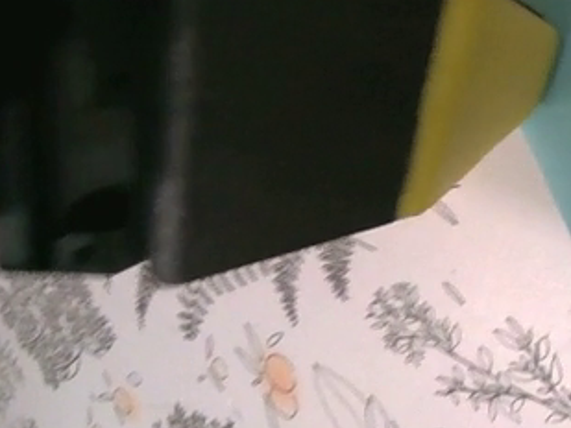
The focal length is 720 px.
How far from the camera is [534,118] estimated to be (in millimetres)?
124

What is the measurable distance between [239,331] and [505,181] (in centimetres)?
9.3

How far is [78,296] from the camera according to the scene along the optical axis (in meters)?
0.254

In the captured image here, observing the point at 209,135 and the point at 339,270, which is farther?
the point at 339,270

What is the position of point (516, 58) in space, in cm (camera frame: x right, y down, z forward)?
(3.5, -2.4, 10.4)

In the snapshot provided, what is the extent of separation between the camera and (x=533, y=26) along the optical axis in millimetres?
105

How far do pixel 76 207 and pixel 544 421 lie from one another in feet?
0.312

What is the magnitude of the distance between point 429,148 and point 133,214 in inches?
1.63

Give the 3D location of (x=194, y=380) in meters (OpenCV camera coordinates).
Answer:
(-0.026, 0.049, 0.218)

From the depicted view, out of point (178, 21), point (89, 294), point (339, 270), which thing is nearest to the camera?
point (178, 21)

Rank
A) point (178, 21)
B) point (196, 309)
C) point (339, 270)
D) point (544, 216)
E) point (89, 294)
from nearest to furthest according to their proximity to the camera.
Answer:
point (178, 21), point (544, 216), point (339, 270), point (196, 309), point (89, 294)

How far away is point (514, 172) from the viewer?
129 mm

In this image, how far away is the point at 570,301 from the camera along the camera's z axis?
127mm

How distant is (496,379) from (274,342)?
0.064m

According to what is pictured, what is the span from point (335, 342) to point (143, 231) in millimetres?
83

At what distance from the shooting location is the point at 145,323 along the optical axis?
0.753 ft

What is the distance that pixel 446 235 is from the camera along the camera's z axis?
14.4 centimetres

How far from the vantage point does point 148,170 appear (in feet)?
0.314

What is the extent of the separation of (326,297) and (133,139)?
8.4 centimetres

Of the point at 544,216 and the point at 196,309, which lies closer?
the point at 544,216

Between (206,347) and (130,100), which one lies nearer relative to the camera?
(130,100)

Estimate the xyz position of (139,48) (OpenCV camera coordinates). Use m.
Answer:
(-0.017, -0.020, 0.091)

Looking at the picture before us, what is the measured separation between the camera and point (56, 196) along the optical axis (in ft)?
0.335
